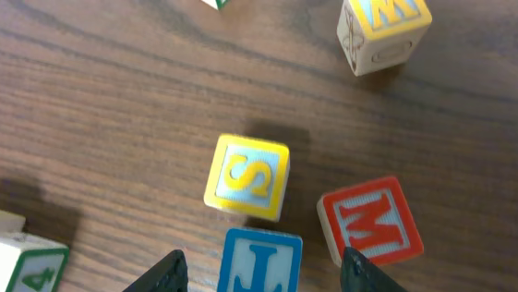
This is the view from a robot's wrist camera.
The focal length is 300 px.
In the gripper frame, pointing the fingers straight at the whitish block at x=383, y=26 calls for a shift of 5.4 centimetres to the right and 7.2 centimetres up.
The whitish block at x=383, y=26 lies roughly 11.5 centimetres from the fingertips.
